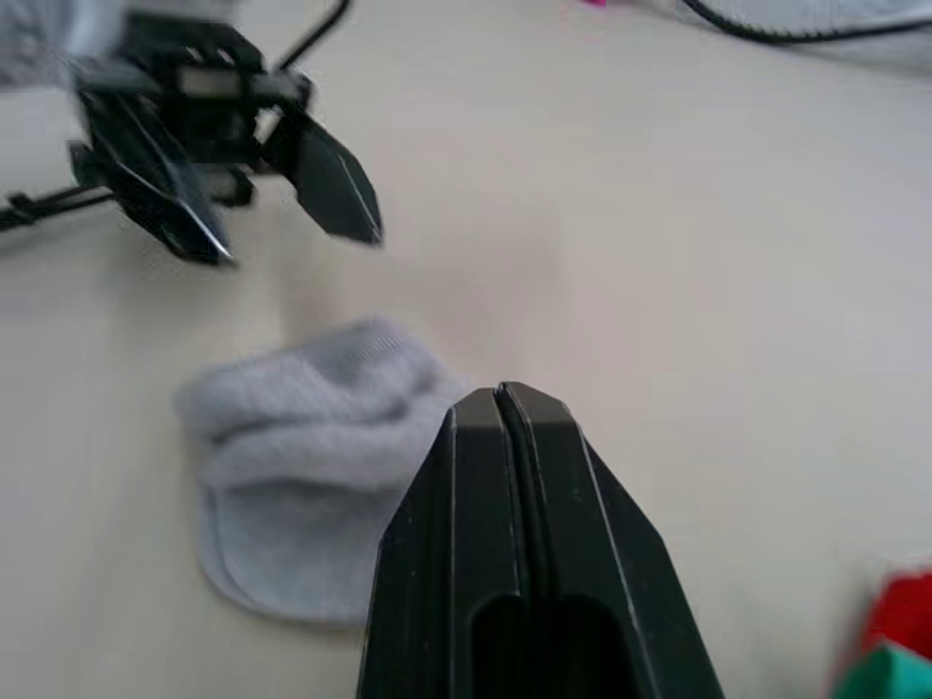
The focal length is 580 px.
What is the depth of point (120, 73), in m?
0.18
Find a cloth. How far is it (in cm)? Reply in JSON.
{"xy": [315, 433], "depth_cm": 17.5}
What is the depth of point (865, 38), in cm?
53.3
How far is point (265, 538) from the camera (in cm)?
17.5
